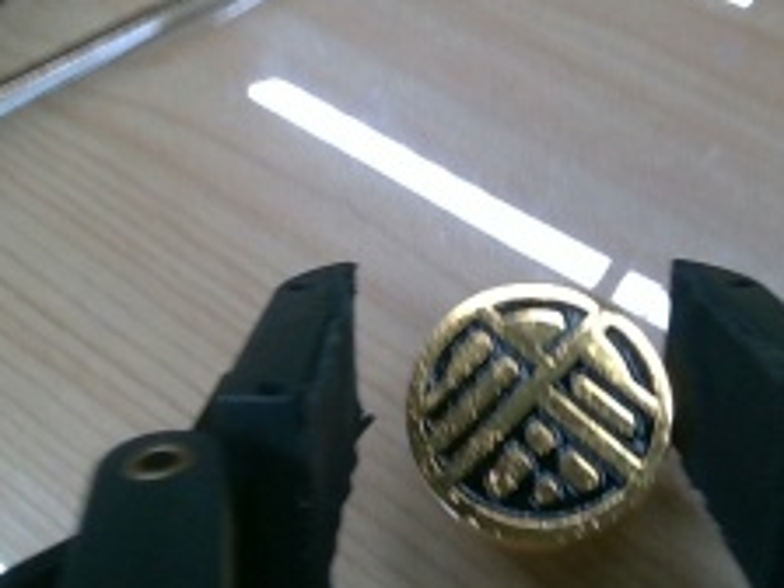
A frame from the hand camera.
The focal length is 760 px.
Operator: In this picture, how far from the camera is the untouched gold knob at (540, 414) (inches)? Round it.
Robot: Maybe 4 inches.
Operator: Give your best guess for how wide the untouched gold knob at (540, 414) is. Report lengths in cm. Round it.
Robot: Roughly 3 centimetres.
